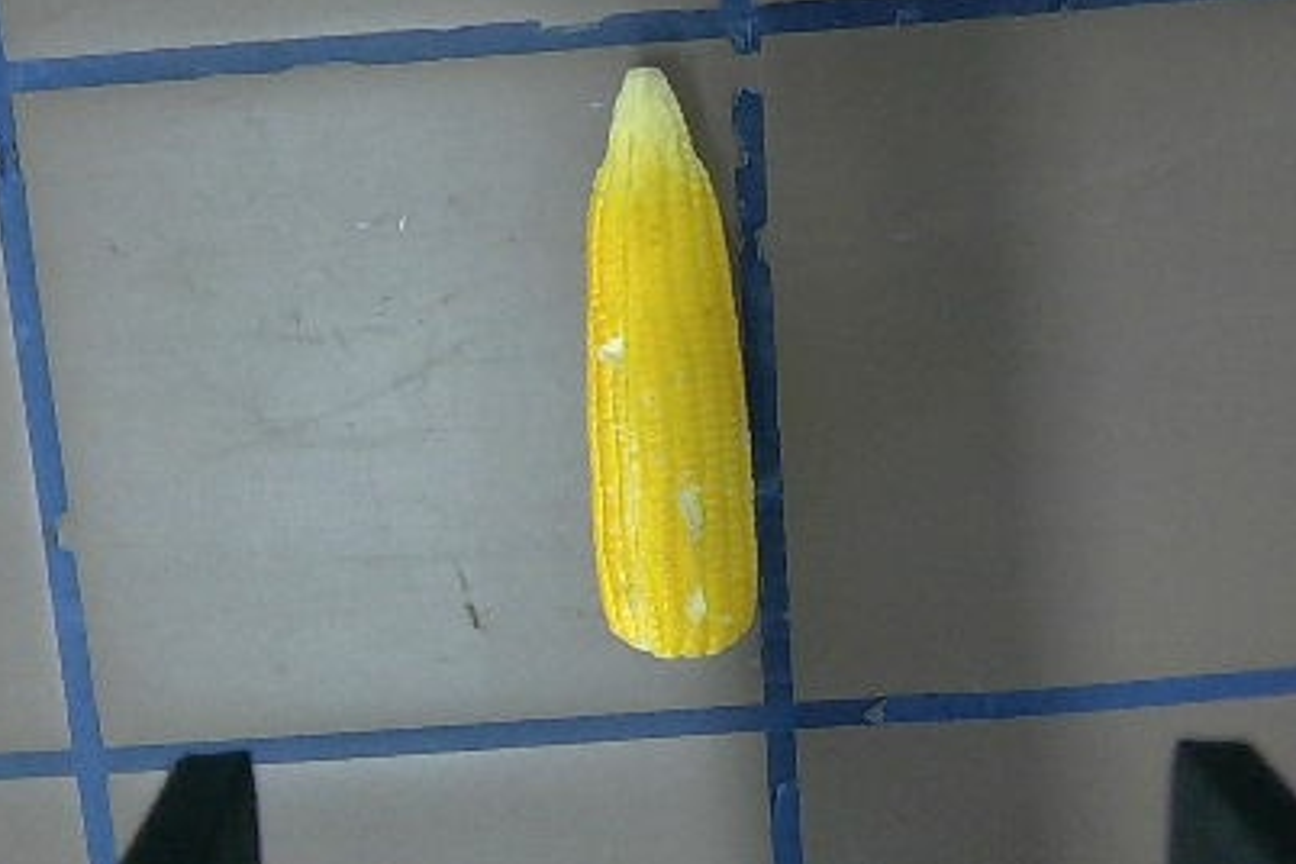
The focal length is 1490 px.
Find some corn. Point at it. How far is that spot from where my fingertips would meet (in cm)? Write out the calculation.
Where the fingertips would meet: at (701, 783), depth: about 16.0 cm
Corn: at (675, 491), depth: about 44.8 cm
Ahead = object depth - fingertip depth = 44.8 - 16.0 = 28.8 cm
Right of the fingertips: about 1.4 cm
Down from the fingertips: about 1.6 cm
Distance = sqrt(ahead^2 + right^2 + down^2) = sqrt(28.8^2 + 1.4^2 + 1.6^2) = 28.9 cm
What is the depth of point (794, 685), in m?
0.513
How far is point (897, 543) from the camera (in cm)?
50.3
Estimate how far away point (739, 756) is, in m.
0.518
